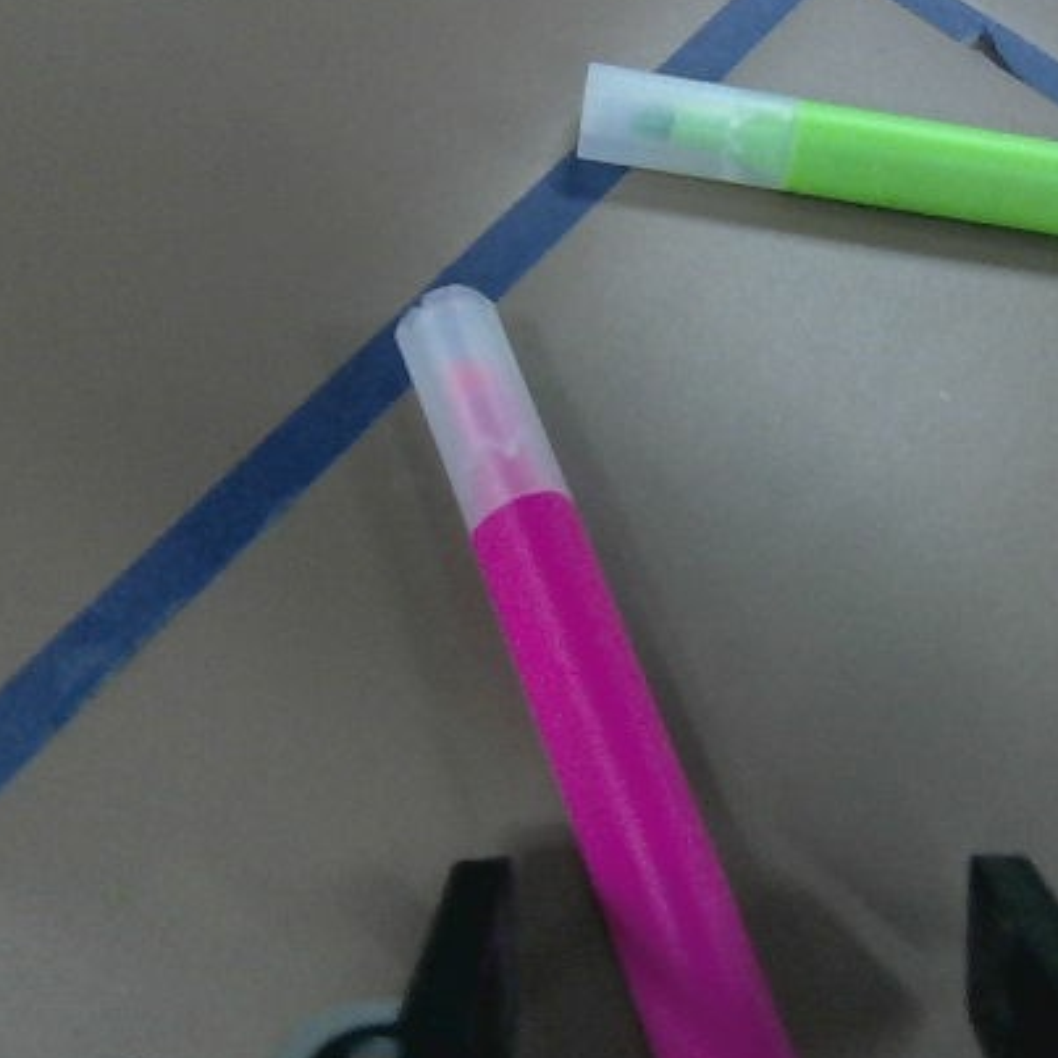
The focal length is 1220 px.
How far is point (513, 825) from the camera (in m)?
0.162
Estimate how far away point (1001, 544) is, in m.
0.190
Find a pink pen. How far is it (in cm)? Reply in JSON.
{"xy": [725, 1056], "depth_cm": 14.1}
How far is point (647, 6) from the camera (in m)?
0.230
